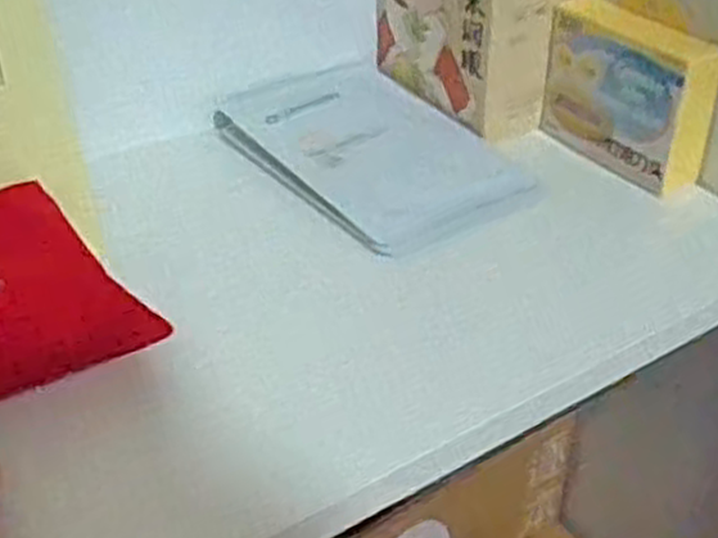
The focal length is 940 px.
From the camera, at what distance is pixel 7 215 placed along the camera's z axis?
1.275 feet

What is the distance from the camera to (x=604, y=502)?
66.0cm

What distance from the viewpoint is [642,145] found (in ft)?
1.577

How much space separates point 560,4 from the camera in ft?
1.636

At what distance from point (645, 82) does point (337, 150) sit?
0.163 metres

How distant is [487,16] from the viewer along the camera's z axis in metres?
0.489

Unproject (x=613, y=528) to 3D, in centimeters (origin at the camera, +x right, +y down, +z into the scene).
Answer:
(17.9, 18.2, 65.7)

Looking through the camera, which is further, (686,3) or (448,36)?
(448,36)

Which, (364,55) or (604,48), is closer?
(604,48)

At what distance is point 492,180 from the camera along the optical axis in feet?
1.600

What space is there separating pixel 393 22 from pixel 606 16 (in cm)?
13.5

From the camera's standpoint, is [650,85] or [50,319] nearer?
[50,319]

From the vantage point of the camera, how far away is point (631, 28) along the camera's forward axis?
1.529 feet

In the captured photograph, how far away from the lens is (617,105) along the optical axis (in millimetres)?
486

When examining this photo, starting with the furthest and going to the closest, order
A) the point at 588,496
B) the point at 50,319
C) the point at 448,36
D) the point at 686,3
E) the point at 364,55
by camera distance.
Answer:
1. the point at 588,496
2. the point at 364,55
3. the point at 448,36
4. the point at 686,3
5. the point at 50,319

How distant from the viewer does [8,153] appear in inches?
15.67

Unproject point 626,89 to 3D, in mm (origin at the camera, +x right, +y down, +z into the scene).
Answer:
(138, -93, 477)

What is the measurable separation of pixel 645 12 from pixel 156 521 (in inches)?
13.70

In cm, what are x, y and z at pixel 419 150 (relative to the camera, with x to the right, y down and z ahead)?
(3.3, -6.4, 50.4)

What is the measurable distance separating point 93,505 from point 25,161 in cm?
15.1

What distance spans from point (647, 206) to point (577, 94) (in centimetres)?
7.3

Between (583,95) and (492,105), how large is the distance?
5.0 cm

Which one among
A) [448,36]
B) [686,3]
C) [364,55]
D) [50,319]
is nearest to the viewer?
[50,319]
